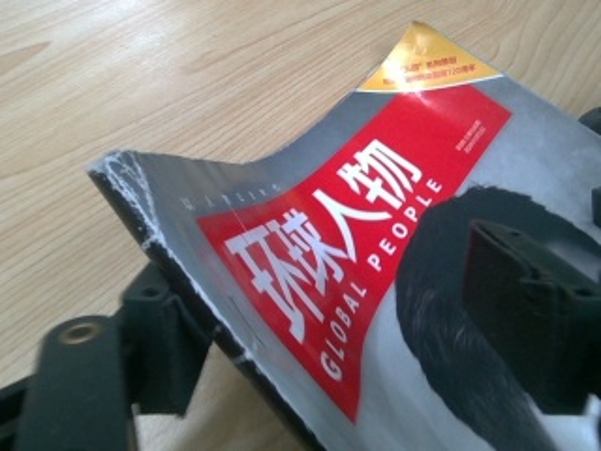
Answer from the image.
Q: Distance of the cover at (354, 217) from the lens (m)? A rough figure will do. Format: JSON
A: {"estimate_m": 0.16}
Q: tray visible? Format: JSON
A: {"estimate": false}
